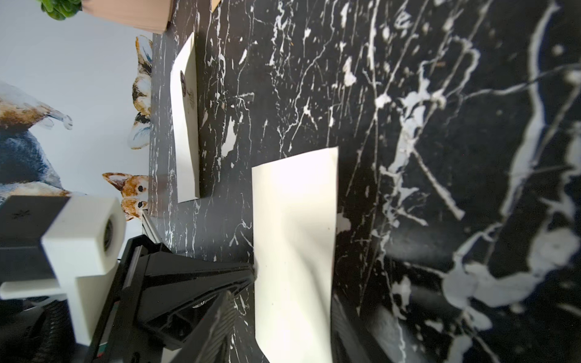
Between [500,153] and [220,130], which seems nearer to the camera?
[500,153]

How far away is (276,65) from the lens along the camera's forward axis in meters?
0.156

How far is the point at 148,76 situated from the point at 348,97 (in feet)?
2.201

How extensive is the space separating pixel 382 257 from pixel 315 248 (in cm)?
3.6

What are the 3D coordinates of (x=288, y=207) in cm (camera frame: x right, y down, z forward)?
(-0.2, 1.7, 14.2)

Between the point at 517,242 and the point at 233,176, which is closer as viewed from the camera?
the point at 517,242

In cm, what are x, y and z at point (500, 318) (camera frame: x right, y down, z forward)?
(7.1, 4.3, 7.2)

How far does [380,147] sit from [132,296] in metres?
0.177

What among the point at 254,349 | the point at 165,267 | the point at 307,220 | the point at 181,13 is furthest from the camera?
the point at 181,13

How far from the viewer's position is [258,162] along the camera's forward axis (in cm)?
17.3

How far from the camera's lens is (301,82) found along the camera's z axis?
5.40 inches

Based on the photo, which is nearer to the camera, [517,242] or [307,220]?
[517,242]

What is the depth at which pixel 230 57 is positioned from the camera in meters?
0.209

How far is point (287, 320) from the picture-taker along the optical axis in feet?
0.463

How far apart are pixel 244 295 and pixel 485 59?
212 mm

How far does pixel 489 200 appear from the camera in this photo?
0.244ft

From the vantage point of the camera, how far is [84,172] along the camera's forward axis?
20.19 inches

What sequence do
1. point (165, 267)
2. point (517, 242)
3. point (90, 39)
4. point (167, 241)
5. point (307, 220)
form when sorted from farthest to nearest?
point (90, 39), point (167, 241), point (165, 267), point (307, 220), point (517, 242)

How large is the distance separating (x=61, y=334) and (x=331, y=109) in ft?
0.703

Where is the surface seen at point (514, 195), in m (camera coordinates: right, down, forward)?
(0.073, 0.004, 0.070)

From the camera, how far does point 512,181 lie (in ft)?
0.231

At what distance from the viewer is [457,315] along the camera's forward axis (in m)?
0.080

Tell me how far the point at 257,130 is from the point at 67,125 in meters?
0.606
